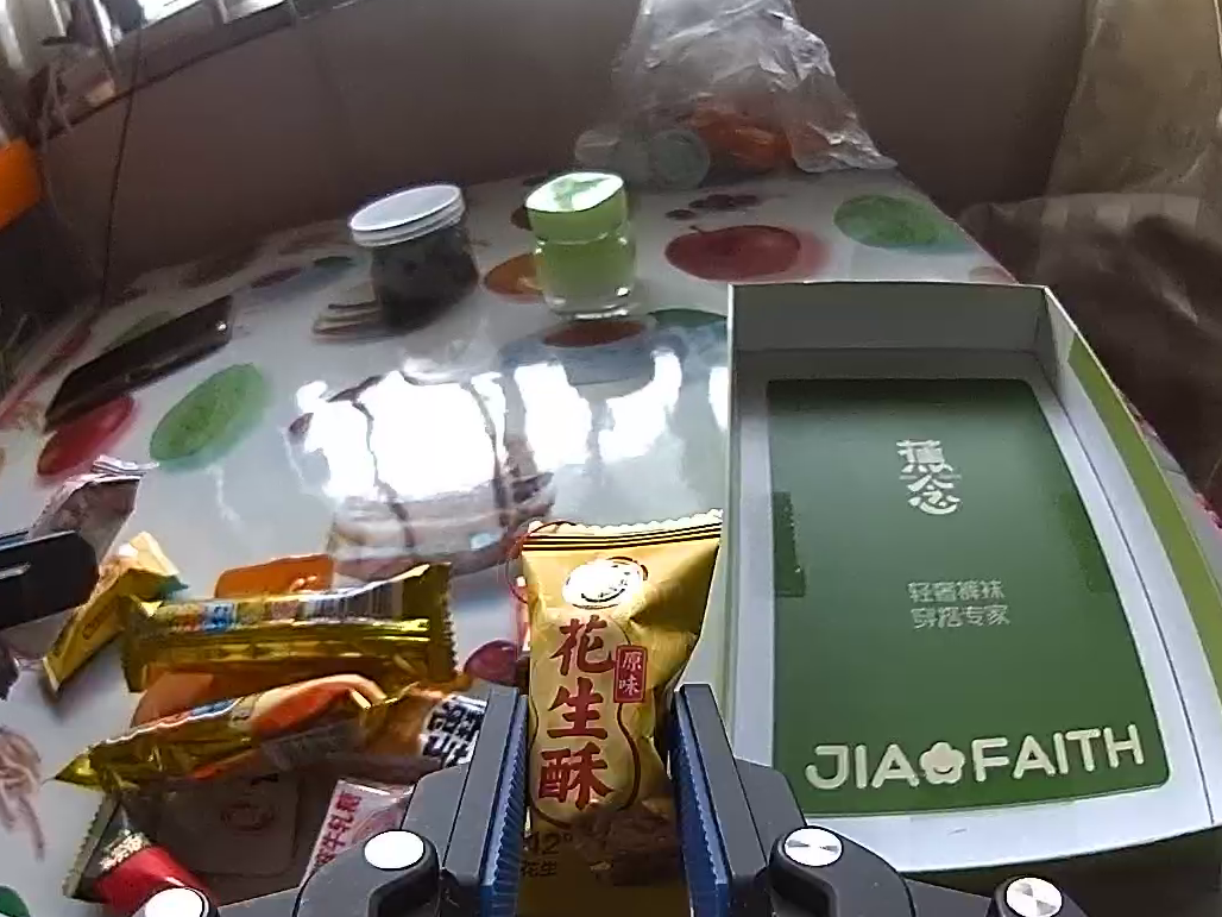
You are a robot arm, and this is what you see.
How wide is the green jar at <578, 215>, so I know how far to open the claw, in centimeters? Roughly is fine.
5 centimeters

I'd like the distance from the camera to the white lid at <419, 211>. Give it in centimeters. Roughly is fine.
39 centimeters

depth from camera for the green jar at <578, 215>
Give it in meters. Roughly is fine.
0.34 meters

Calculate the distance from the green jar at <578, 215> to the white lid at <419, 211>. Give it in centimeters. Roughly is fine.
11 centimeters

